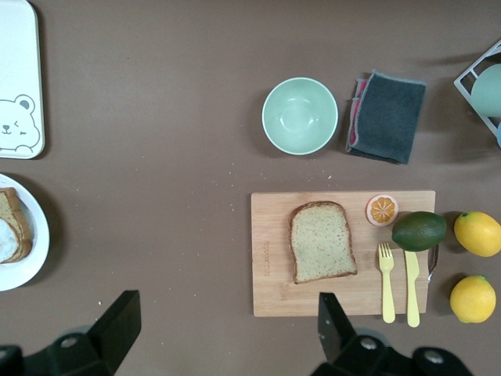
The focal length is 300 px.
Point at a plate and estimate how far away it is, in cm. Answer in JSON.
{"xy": [16, 273], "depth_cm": 56.2}
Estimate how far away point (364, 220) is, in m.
0.546
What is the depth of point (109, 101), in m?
0.530
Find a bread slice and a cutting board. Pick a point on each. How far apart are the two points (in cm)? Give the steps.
Bread slice: pixel (318, 235), depth ≈ 52.5 cm
Cutting board: pixel (279, 297), depth ≈ 57.0 cm
Difference across the image ≈ 14.0 cm
Depth difference = 57.0 − 52.5 = 4.5 cm
Total distance = √(difference across the image² + depth difference²) = √(14.0² + 4.5²) = 14.7 cm
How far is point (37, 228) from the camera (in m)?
0.548
